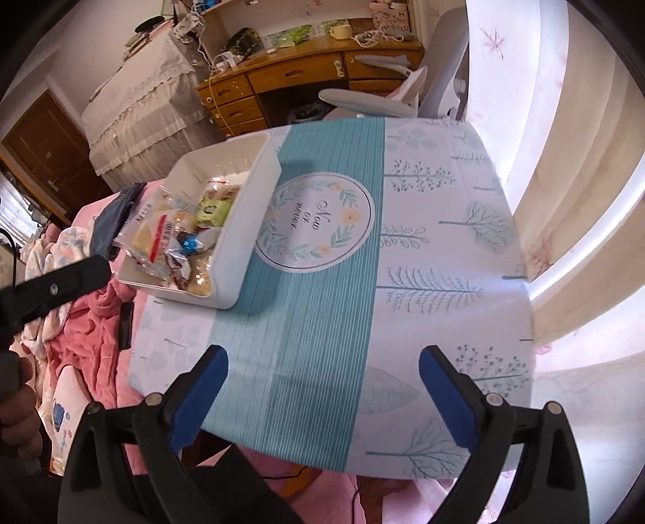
**Depth comparison between pixel (306, 303) and pixel (455, 362): which is farther?**
Pixel (306, 303)

**Depth comparison between pixel (312, 464) and pixel (390, 236): which is farther?**
Pixel (390, 236)

**Can you tell me which is farther away, pixel (439, 83) or pixel (309, 337)?**
Pixel (439, 83)

**what is distance of pixel (179, 337) to the camera
(Unit: centimetres)**
Approximately 34.7 cm

**Length of the straight line joining pixel (455, 362) and pixel (306, 303)? (Unit: centimetres)**
Approximately 20.7 cm

